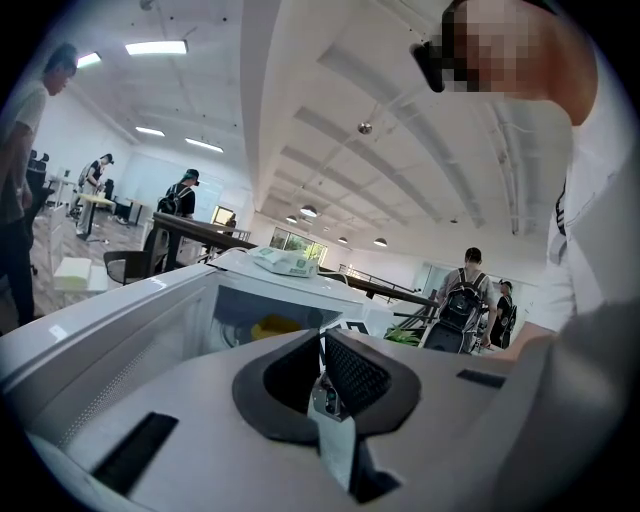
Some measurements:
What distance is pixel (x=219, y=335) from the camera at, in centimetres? around 34.0 cm
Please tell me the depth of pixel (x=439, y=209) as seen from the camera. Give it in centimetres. around 404.0 cm
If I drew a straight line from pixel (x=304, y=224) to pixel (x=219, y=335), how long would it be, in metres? around 6.581 m
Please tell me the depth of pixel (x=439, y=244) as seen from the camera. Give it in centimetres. around 467.0 cm
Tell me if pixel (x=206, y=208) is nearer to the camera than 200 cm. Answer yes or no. no
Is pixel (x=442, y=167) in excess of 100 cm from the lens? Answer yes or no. yes
